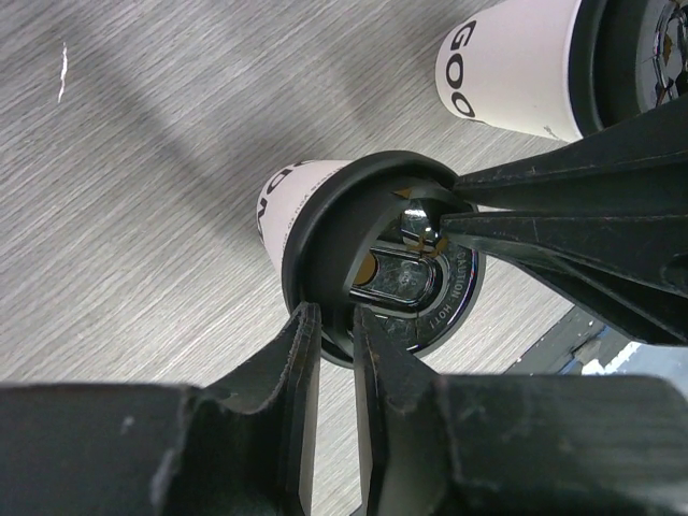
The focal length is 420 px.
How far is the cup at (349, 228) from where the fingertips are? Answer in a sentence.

Distance from the claw tips to the cup at (349, 228) is estimated at 3.1 cm.

